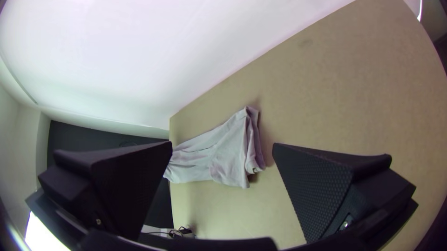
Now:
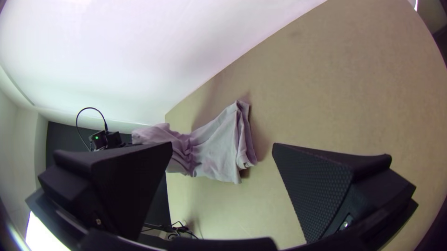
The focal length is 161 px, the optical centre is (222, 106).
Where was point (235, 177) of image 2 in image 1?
[243, 182]
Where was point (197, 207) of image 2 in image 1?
[202, 211]
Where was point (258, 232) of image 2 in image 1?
[263, 235]
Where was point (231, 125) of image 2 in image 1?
[240, 131]
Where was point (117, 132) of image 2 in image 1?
[121, 133]
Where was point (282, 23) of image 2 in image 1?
[292, 31]
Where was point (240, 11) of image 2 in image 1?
[251, 19]
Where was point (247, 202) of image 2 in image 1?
[253, 206]
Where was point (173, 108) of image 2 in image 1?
[179, 111]
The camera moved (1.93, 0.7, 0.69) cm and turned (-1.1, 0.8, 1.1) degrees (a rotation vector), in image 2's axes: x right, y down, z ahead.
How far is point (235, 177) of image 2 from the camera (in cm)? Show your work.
In image 1: (243, 182)
Lens distortion: too large to triangulate
Depth ≈ 37.1 cm
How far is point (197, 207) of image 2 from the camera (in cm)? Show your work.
In image 1: (202, 211)
Lens distortion: too large to triangulate
Depth ≈ 55.7 cm
